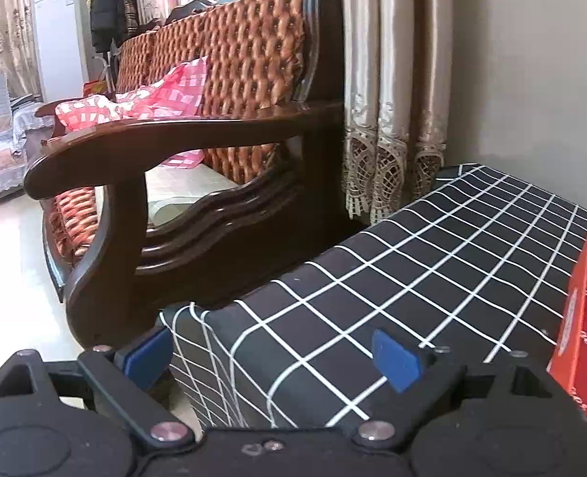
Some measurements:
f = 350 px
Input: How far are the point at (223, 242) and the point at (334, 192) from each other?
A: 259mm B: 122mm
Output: A
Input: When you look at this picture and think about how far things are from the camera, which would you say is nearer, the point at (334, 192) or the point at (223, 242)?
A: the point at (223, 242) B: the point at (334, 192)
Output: A
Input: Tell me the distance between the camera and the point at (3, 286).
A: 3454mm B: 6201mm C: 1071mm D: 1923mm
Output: C
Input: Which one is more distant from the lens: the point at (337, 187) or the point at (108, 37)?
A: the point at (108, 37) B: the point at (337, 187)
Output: A
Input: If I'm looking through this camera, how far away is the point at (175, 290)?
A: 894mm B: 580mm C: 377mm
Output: B
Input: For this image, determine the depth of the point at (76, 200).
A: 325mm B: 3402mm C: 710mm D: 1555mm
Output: C
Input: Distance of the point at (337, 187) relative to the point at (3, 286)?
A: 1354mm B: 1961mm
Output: A
